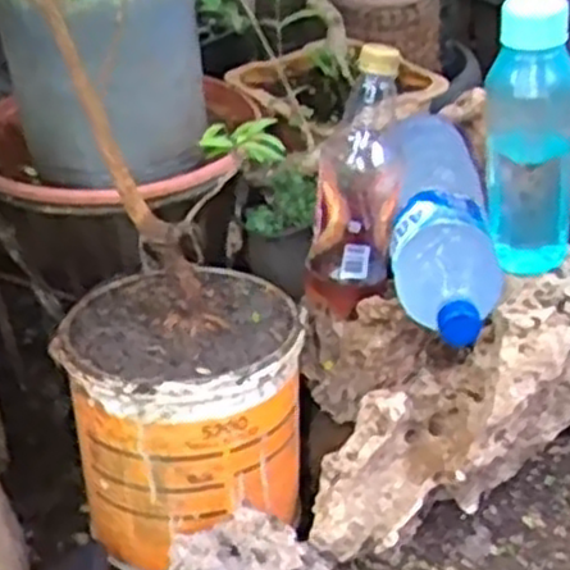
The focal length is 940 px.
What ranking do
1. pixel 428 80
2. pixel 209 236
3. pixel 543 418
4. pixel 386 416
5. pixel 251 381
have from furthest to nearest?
1. pixel 209 236
2. pixel 428 80
3. pixel 543 418
4. pixel 386 416
5. pixel 251 381

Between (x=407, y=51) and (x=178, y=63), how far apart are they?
0.405 metres

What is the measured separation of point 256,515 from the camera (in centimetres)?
66.4

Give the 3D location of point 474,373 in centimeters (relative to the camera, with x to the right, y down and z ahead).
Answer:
(15.5, 7.2, 75.4)

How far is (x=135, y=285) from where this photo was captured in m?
0.779

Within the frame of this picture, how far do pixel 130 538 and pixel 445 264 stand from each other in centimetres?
32.2

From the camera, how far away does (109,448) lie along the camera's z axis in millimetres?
692

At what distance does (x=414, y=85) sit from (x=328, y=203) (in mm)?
297

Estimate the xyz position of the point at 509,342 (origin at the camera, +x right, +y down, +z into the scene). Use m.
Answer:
(0.171, 0.044, 0.706)

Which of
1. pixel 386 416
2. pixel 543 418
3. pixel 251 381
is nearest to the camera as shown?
pixel 251 381

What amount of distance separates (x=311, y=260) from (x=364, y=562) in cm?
26.3

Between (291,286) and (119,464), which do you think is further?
(291,286)

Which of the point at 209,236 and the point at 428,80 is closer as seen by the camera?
the point at 428,80

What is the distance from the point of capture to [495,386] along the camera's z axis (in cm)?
72.9

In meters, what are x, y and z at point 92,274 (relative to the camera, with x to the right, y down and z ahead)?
(-0.224, -0.011, 1.123)

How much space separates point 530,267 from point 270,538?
320 millimetres

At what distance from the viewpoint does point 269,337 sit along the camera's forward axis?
0.713 metres

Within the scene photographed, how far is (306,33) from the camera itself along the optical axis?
45.07 inches

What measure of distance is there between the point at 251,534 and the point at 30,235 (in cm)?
54.3

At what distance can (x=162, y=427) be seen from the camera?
666mm

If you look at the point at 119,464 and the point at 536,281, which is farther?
the point at 536,281

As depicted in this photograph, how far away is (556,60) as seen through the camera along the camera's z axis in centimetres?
69.7

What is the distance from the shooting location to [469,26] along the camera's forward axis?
1566 millimetres
